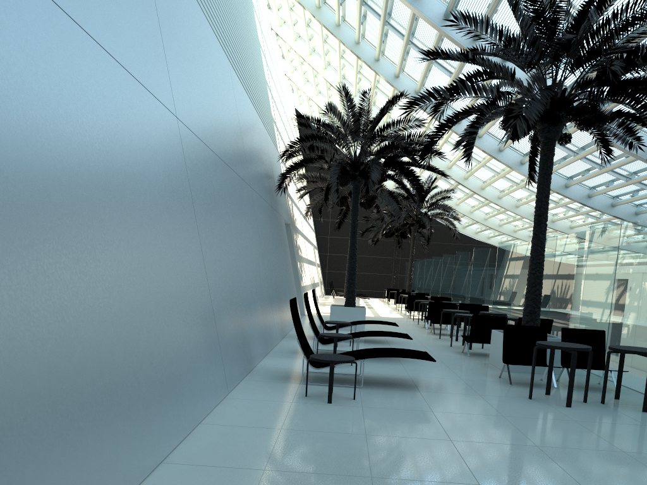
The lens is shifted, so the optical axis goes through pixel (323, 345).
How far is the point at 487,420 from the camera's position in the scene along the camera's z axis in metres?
6.17

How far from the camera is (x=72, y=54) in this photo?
12.5ft

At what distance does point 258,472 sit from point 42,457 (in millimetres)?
1748

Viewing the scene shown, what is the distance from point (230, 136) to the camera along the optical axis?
9.80 metres

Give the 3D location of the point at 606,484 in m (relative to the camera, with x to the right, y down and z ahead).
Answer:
(2.24, 1.10, 4.36)

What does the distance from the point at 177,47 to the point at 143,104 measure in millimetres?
2231

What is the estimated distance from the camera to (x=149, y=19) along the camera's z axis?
19.2 feet

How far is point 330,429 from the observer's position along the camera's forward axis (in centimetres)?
544

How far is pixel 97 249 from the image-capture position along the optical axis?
3.73 m

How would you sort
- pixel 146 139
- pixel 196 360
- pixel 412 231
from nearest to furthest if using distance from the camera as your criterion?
pixel 146 139
pixel 196 360
pixel 412 231

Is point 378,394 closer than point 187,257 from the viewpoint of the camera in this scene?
No

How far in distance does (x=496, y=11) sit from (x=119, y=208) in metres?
12.8

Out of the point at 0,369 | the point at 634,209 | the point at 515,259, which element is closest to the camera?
the point at 0,369

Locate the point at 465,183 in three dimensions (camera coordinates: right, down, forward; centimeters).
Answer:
(695, -788, 2688)

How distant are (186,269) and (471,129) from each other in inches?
217

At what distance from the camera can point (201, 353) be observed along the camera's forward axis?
5811mm

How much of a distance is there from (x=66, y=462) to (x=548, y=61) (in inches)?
367

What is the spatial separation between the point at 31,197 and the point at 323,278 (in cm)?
3757

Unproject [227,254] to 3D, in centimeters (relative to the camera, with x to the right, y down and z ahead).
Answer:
(-139, -131, 793)

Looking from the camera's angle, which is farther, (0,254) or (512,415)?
(512,415)

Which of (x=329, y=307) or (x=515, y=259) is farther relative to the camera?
(x=329, y=307)

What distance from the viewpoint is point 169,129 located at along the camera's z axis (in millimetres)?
5962

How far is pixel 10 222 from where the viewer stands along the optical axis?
9.12 feet
